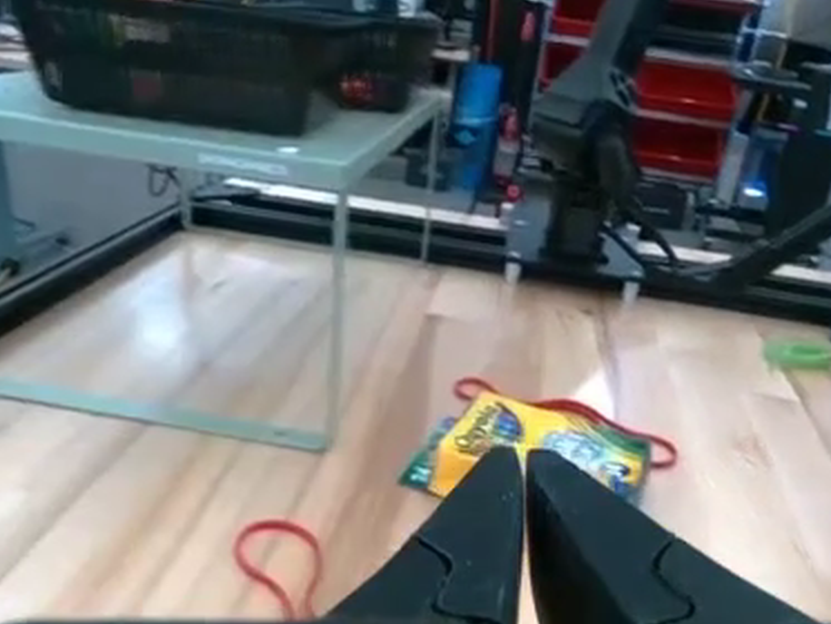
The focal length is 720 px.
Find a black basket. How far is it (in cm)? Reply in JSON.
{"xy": [223, 65], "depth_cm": 33.0}
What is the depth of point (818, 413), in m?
0.49
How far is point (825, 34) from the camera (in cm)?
344.9
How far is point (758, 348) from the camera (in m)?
0.58
